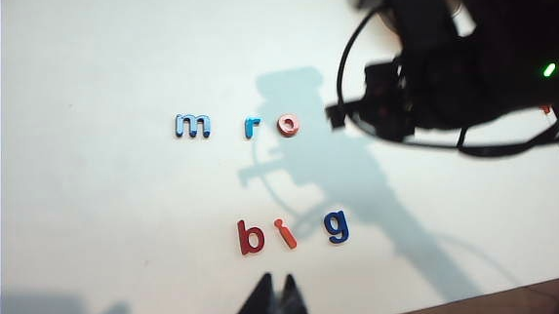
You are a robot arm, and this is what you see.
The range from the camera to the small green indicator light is 216 millimetres.
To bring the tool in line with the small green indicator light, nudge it right.
